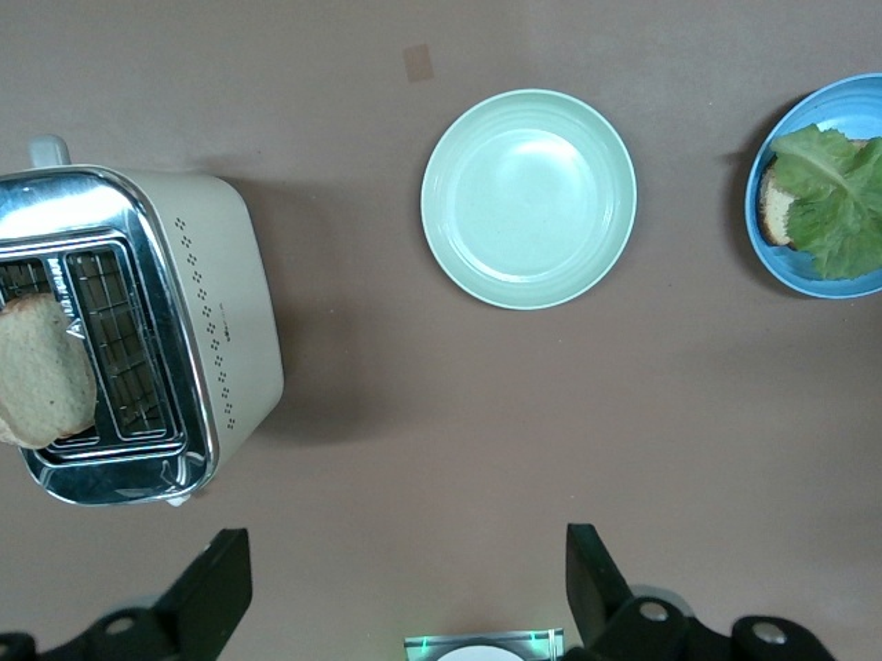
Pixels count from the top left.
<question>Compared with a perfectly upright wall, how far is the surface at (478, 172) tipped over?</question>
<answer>approximately 84°</answer>
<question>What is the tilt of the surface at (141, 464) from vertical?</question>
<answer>approximately 87°</answer>
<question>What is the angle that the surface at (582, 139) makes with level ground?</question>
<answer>approximately 19°</answer>
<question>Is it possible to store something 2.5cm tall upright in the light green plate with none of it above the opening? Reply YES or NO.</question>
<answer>NO</answer>
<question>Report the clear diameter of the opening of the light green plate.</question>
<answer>approximately 18.5cm</answer>
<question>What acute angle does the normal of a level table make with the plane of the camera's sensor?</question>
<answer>approximately 76°</answer>
